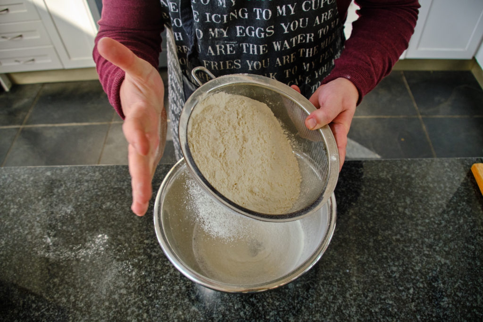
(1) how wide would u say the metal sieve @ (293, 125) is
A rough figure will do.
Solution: Edge to edge, the metal sieve @ (293, 125) spans 233 mm.
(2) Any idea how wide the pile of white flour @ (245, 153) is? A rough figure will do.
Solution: Measured across, the pile of white flour @ (245, 153) comes to 113 mm.
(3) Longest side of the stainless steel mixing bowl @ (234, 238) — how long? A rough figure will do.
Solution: At its longest, the stainless steel mixing bowl @ (234, 238) measures roughly 225 mm.
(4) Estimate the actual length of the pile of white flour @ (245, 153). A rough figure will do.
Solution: The object referred to as the pile of white flour @ (245, 153) is roughly 173 mm long.
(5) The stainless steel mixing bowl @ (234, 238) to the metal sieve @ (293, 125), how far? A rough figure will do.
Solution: The segment joining the stainless steel mixing bowl @ (234, 238) and the metal sieve @ (293, 125) has a length of 174 mm.
